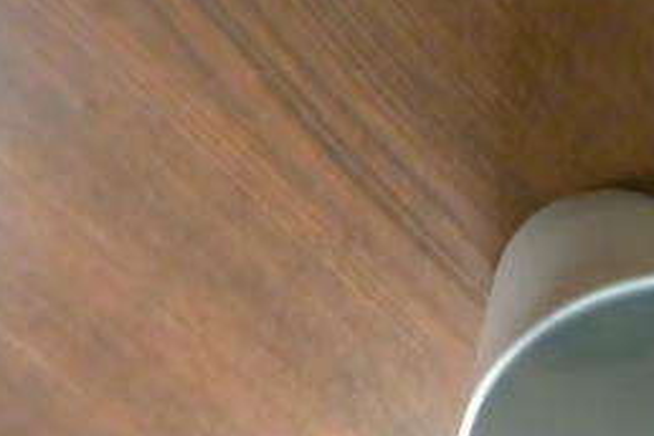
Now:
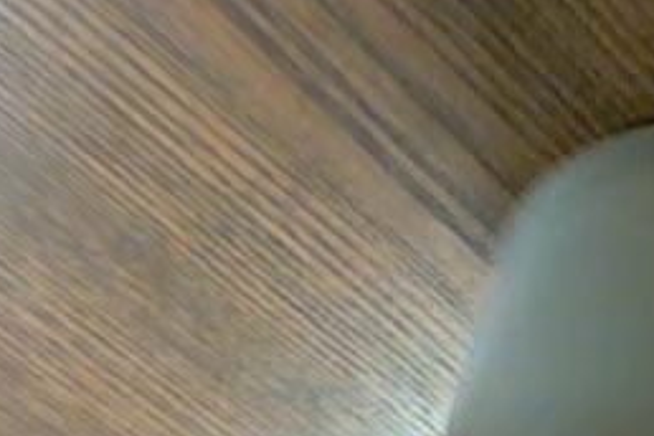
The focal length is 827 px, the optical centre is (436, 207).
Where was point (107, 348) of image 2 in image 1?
[220, 343]
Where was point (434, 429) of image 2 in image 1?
[426, 403]
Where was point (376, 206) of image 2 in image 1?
[395, 254]
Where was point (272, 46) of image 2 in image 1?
[338, 157]
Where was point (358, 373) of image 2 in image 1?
[379, 363]
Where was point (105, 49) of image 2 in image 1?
[240, 157]
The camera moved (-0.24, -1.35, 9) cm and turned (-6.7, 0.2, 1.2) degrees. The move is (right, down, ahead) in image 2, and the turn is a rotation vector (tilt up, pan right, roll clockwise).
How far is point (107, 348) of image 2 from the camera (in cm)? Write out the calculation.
In image 1: (220, 343)
Lens distortion: small
With the camera's turn undone = (220, 343) rotated by (6.7, -0.2, -1.2) degrees = (221, 250)
Parallax in x = 221 − 107 = 114 px
Pixels from centre = 221 − 436 = -215 px
Depth = (focal length × move right − pixels from centre × move ahead) / parallax = (827 × (-0.24) − (-215) × 9) / 114 = (-198.48 − (-1935)) / 114 = 1736.52 / 114 = 15.2 cm
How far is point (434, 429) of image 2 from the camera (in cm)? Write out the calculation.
In image 1: (426, 403)
Lens distortion: small
With the camera's turn undone = (426, 403) rotated by (6.7, -0.2, -1.2) degrees = (426, 303)
Parallax in y = 303 − 429 = -126 px
Pixels from centre = 303 − 207 = 96 px
Depth = (focal length × move down − pixels from centre × move ahead) / parallax = (827 × (-1.35) − 96 × 9) / (-126) = (-1116.45 − 864) / (-126) = -1980.45 / (-126) = 15.7 cm
